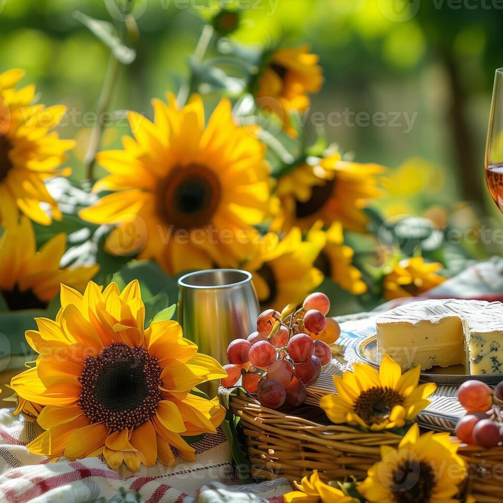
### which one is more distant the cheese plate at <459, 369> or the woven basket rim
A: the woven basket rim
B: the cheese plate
B

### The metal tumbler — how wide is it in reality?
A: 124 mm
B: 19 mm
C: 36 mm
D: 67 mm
D

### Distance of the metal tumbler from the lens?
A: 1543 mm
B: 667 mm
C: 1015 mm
C

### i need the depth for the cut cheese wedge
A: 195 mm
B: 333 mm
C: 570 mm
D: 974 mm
D

